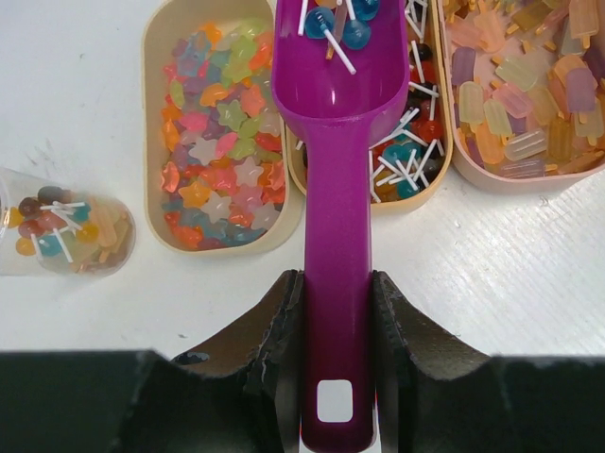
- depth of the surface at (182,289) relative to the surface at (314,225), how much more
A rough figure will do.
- about 18 centimetres
